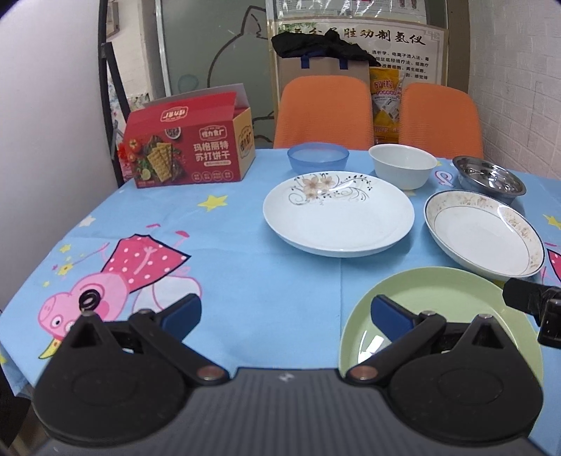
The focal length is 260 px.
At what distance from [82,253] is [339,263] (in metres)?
0.366

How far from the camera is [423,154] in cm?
39.7

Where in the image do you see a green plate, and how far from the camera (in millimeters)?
(456, 309), 199 millimeters

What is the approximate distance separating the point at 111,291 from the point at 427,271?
0.334m

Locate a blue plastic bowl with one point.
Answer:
[317, 156]

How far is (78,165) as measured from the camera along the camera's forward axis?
0.507 metres

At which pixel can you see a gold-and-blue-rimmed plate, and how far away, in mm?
(486, 235), 279 mm

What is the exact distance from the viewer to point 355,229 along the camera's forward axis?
307mm

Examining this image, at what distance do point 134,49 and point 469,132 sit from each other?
2.049 meters

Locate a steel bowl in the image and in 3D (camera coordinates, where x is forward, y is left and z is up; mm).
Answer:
(489, 177), at (365, -364, 101)

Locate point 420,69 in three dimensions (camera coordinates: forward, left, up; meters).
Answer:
(1.068, -0.699, 0.872)

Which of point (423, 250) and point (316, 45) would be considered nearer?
point (423, 250)

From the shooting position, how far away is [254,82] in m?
1.330

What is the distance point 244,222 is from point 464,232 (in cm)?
29.1

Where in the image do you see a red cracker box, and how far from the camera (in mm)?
(189, 147), 407 mm

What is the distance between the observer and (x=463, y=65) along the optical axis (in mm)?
961

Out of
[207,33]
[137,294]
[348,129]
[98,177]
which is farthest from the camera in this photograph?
[207,33]

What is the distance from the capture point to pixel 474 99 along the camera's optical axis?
0.979m

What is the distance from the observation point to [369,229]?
307 millimetres

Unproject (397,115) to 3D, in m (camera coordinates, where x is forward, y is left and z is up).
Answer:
(1.145, -0.541, 0.593)

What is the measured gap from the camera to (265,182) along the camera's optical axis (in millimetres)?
428

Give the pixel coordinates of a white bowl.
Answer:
(403, 165)
